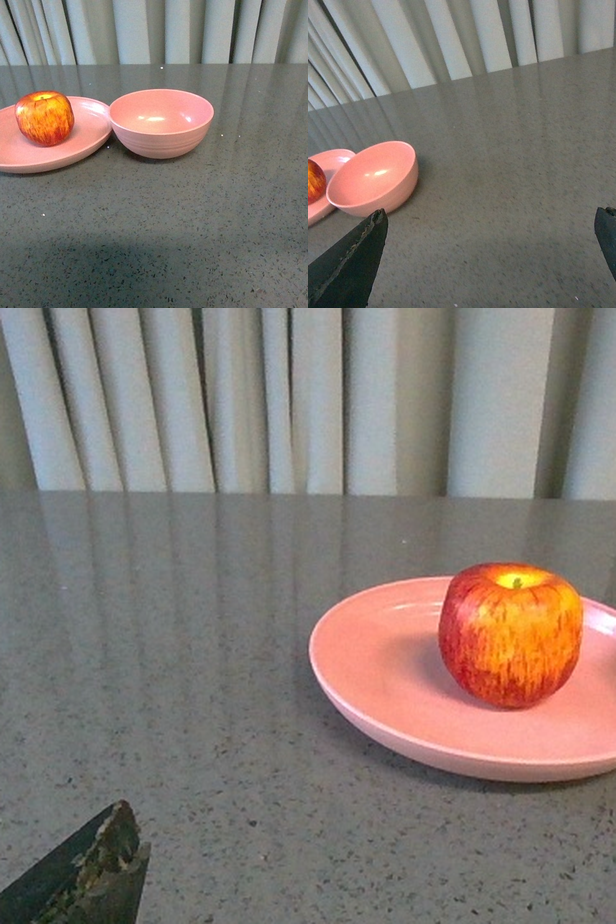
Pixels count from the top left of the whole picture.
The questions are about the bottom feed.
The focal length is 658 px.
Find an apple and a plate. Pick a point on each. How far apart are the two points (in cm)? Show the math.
Apple: at (510, 634), depth: about 30.2 cm
Plate: at (383, 681), depth: about 35.9 cm
Offset in the image plane: about 5.9 cm
Depth offset = 35.9 - 30.2 = 5.7 cm
Distance = sqrt(offset in the image plane^2 + depth offset^2) = sqrt(5.9^2 + 5.7^2) = 8.2 cm
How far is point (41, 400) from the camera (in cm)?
66.5
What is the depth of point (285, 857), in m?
0.251
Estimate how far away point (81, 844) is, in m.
0.085
